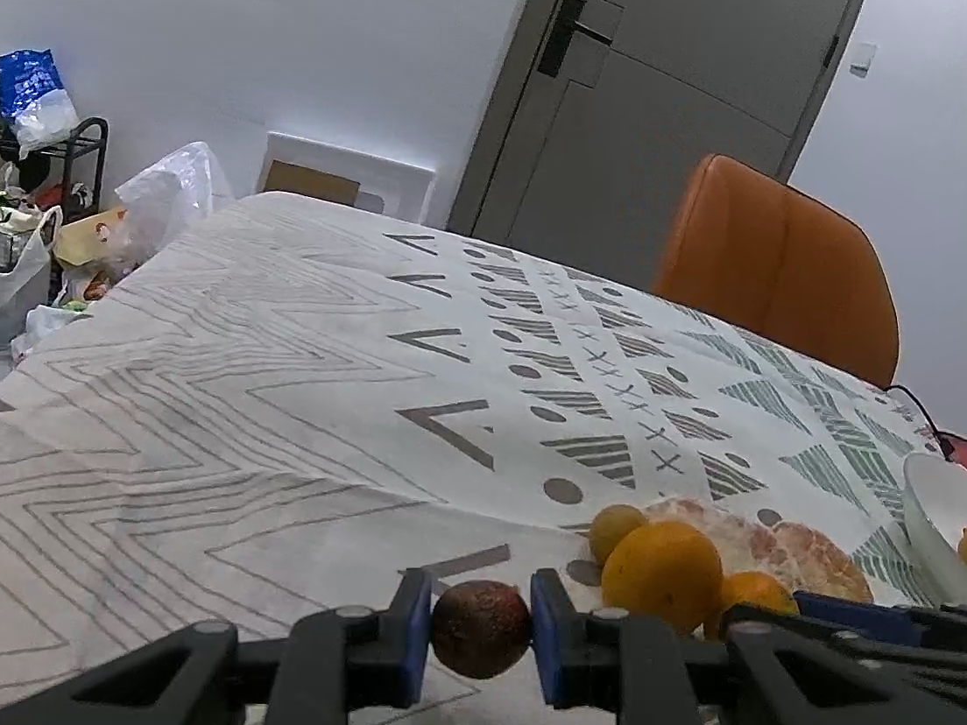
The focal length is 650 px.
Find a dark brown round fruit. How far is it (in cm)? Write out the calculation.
Pixel: (483, 629)
Opposite edges: (481, 580), (481, 679)
Apparent size = 679 − 580 = 99 px
Real size ≈ 2.1 cm
Distance = focal length × real size / apparent size = 650 × 2.1 / 99 = 13.8 cm
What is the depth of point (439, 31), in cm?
144.3
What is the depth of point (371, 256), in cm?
43.7
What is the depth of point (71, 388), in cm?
22.1
